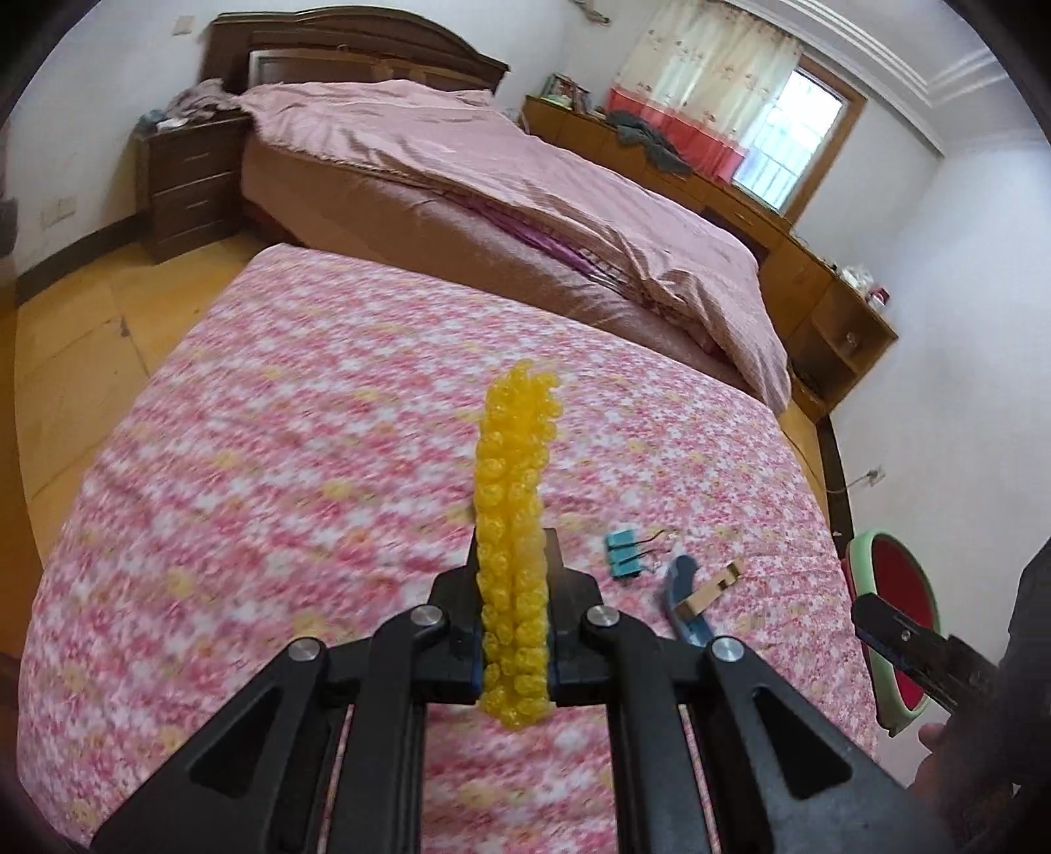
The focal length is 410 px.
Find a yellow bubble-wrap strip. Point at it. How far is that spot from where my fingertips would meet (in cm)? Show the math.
Where the fingertips would meet: pixel (519, 539), depth ≈ 13.1 cm
Yellow bubble-wrap strip: pixel (514, 500), depth ≈ 8.7 cm
Ahead = object depth − fingertip depth = 8.7 − 13.1 = -4.4 cm
Right of the fingertips ≈ -0.1 cm
Down from the fingertips ≈ -2.0 cm
Straight-line distance = √(ahead² + right² + down²) = √((-4.4)² + (-0.1)² + (-2.0)²) = 4.8 cm
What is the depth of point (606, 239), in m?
0.750
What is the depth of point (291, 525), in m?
0.155
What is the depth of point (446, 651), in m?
0.072
